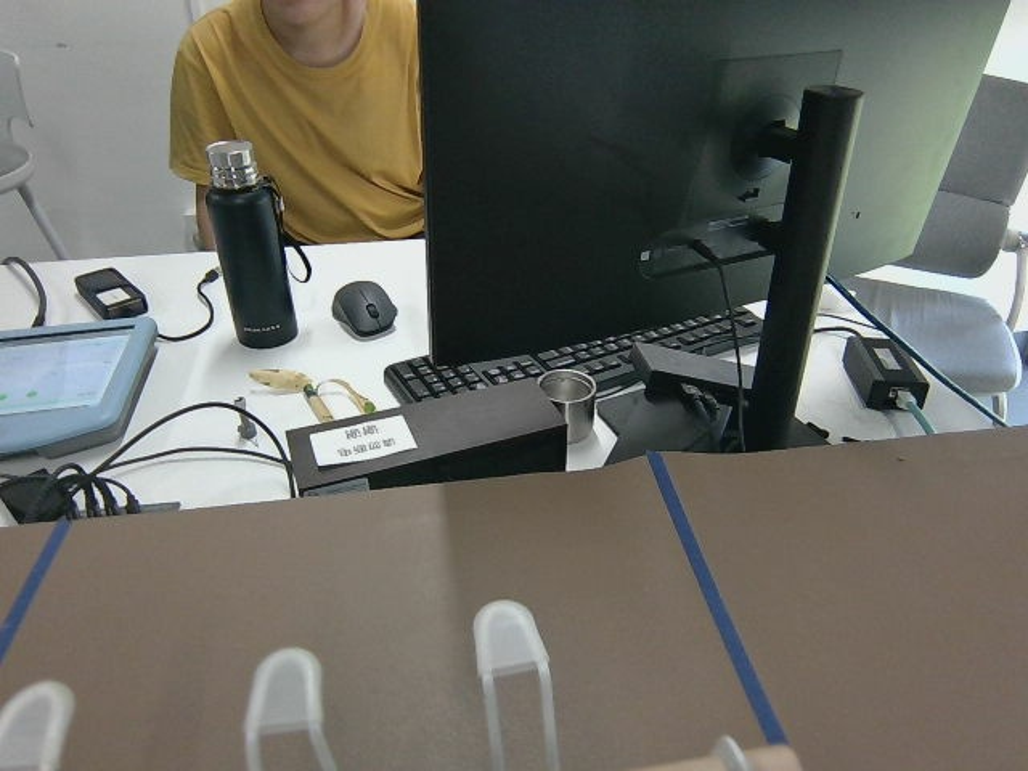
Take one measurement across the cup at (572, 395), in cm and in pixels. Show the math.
True size ≈ 6.7 cm
Opposite edges: (559, 369), (590, 431)
Apparent size = √((590 - 559)² + (431 - 369)²) = 69 px
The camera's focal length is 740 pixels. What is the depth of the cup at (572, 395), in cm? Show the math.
Distance from the camera = focal length · true size / apparent size = 740 · 6.7 / 69 = 71.9 cm
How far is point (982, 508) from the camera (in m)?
0.491
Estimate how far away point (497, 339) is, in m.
0.582
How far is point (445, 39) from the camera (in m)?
0.443
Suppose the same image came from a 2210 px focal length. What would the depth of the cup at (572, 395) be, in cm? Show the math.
Distance from the camera = focal length · true size / apparent size = 2210 · 6.7 / 69 = 214.6 cm
